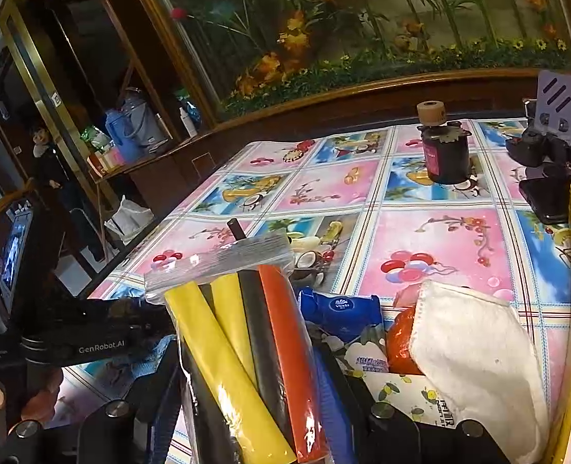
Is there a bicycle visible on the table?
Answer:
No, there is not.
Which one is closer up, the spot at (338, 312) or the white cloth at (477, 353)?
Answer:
white cloth
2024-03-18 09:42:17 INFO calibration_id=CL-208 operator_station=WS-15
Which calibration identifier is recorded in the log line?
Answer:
The recorded calibration identifier is CL-208.
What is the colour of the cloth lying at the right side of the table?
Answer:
The cloth is white.
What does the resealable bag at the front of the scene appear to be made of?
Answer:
Clear plastic
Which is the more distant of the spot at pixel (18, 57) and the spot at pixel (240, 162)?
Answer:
spot at pixel (18, 57)
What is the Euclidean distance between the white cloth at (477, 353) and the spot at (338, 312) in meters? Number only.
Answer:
0.09
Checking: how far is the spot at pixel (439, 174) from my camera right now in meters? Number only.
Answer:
0.34
